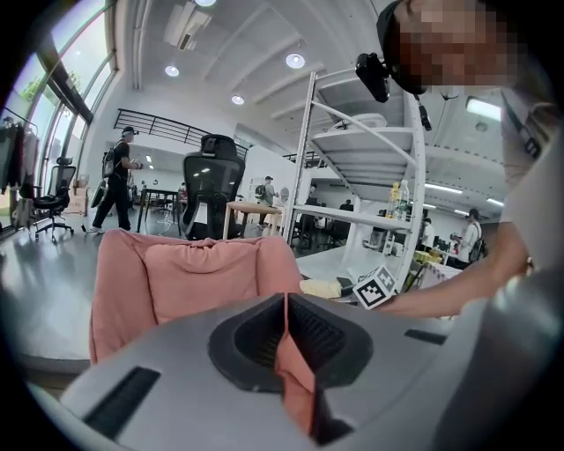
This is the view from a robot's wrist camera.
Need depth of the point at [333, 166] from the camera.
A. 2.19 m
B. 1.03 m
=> B
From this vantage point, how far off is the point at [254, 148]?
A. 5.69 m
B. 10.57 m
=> A
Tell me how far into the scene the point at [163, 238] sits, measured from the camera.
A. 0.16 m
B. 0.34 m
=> B
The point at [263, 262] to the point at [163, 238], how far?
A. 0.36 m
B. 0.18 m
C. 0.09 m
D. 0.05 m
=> A
